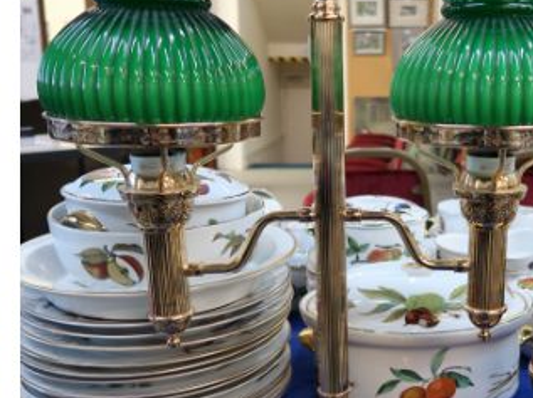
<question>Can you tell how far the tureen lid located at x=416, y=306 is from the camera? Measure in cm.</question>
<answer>Around 114.9 cm.</answer>
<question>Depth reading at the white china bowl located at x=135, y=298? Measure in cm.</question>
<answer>Around 107.5 cm.</answer>
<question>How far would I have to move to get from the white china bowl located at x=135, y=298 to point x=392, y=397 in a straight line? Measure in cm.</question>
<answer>Around 27.4 cm.</answer>
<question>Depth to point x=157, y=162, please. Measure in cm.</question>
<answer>Around 93.1 cm.</answer>
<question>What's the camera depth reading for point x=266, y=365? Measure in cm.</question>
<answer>Around 116.2 cm.</answer>
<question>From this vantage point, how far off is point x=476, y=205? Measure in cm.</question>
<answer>Around 96.2 cm.</answer>
